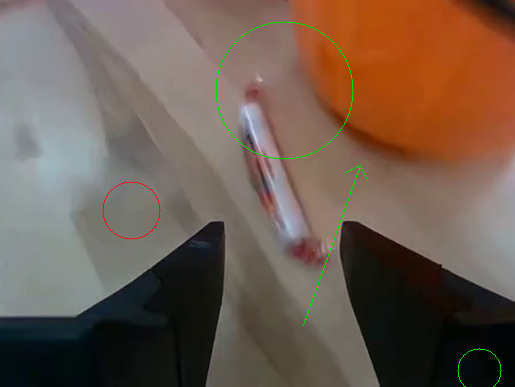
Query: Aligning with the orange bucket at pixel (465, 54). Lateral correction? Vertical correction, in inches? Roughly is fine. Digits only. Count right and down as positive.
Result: +2, -2
